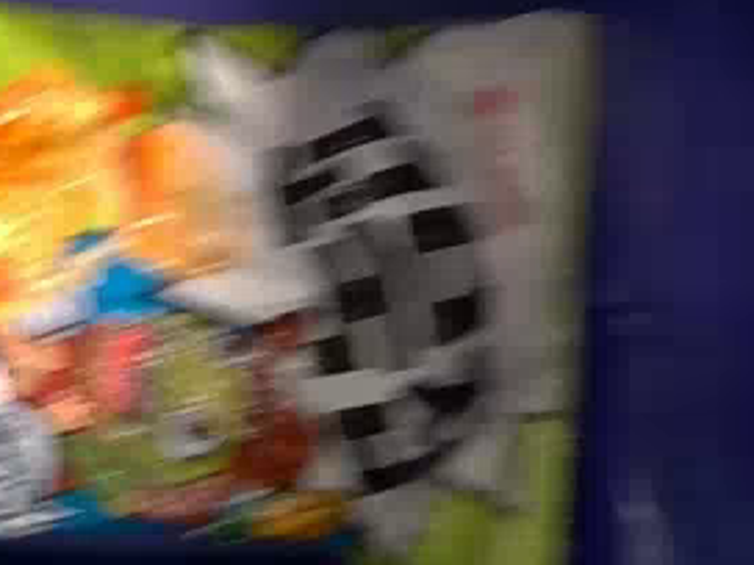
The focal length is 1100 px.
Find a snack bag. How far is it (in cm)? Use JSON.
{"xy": [148, 281], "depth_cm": 28.7}
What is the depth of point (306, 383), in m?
0.288
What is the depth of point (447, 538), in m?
0.305
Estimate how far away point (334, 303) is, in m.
0.292
